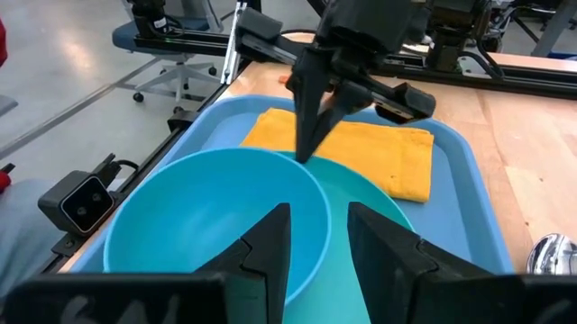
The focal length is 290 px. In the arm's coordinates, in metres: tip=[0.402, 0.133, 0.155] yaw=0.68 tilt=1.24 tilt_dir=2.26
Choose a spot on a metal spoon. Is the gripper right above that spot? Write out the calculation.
Metal spoon: at (550, 252)
Where the gripper would land: below the image
Gap right in the image ≈ 0.210 m
Gap up in the image ≈ 0.072 m
Image right, in the arm's axes = (cos(yaw), sin(yaw)) = (cos(0.68), sin(0.68)) = (0.778, 0.629)
Image up, in the arm's axes = (-sin(yaw), cos(yaw)) = (-0.629, 0.778)
Move = gap right * image right + gap up * image up = 0.210 * (0.778, 0.629) + 0.072 * (-0.629, 0.778) = (0.118, 0.188) m
Target = tip + move = (0.402, 0.133) + (0.118, 0.188) = (0.520, 0.321) m
Distance to move = sqrt(0.118^2 + 0.188^2) = 0.222 m
Lined up (within 0.02 m)? 0.222 >= 0.02, so no
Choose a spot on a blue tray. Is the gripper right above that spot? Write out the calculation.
Blue tray: at (469, 180)
Where the gripper would land: below the image
Gap right in the image ≈ 0.185 m
Gap up in the image ≈ 0.165 m
Image right, in the arm's axes = (cos(yaw), sin(yaw)) = (cos(0.68), sin(0.68)) = (0.778, 0.629)
Image up, in the arm's axes = (-sin(yaw), cos(yaw)) = (-0.629, 0.778)
Move = gap right * image right + gap up * image up = 0.185 * (0.778, 0.629) + 0.165 * (-0.629, 0.778) = (0.040, 0.245) m
Target = tip + move = (0.402, 0.133) + (0.040, 0.245) = (0.442, 0.378) m
Distance to move = sqrt(0.040^2 + 0.245^2) = 0.248 m
Lined up (within 0.02 m)? 0.248 >= 0.02, so no
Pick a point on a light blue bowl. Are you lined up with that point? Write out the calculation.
Light blue bowl: at (207, 224)
Where the gripper would land: below the image
Gap right in the image ≈ -0.086 m
Gap up in the image ≈ 0.093 m
Image right, in the arm's axes = (cos(yaw), sin(yaw)) = (cos(0.68), sin(0.68)) = (0.778, 0.629)
Image up, in the arm's axes = (-sin(yaw), cos(yaw)) = (-0.629, 0.778)
Move = gap right * image right + gap up * image up = -0.086 * (0.778, 0.629) + 0.093 * (-0.629, 0.778) = (-0.125, 0.018) m
Target = tip + move = (0.402, 0.133) + (-0.125, 0.018) = (0.277, 0.151) m
Distance to move = sqrt((-0.125)^2 + 0.018^2) = 0.126 m
Lined up (within 0.02 m)? 0.126 >= 0.02, so no
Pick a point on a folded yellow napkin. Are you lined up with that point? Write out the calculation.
Folded yellow napkin: at (379, 148)
Where the gripper would land: below the image
Gap right in the image ≈ 0.099 m
Gap up in the image ≈ 0.227 m
Image right, in the arm's axes = (cos(yaw), sin(yaw)) = (cos(0.68), sin(0.68)) = (0.778, 0.629)
Image up, in the arm's axes = (-sin(yaw), cos(yaw)) = (-0.629, 0.778)
Move = gap right * image right + gap up * image up = 0.099 * (0.778, 0.629) + 0.227 * (-0.629, 0.778) = (-0.066, 0.239) m
Target = tip + move = (0.402, 0.133) + (-0.066, 0.239) = (0.336, 0.372) m
Distance to move = sqrt((-0.066)^2 + 0.239^2) = 0.248 m
Lined up (within 0.02 m)? 0.248 >= 0.02, so no
